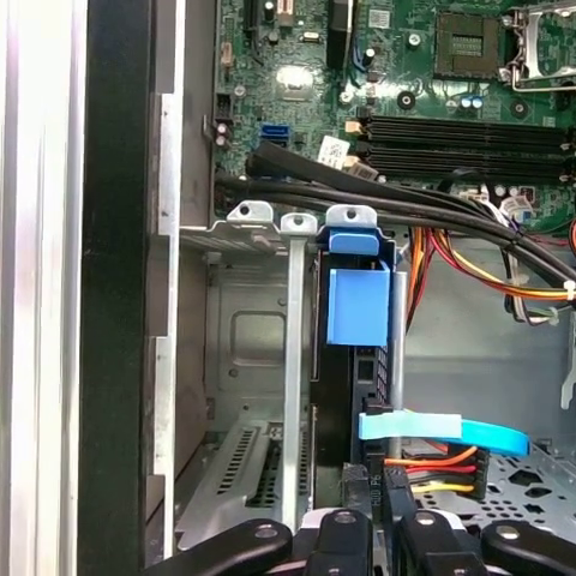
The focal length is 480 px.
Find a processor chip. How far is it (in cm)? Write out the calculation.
Location: (466, 36)
Edges: (435, 45), (497, 47)
Span in pixels = sqrt((497 - 435)**2 + (47 - 45)**2) = 62 px
True span ~ 4.1 cm
Distance from the camera = focal length * true span / span in pixels = 480 * 4.1 / 62 = 31.7 cm
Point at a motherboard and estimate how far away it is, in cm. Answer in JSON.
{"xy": [389, 89], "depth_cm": 30.1}
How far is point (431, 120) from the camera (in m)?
0.30
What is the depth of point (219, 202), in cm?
28.9
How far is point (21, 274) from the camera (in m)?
0.31
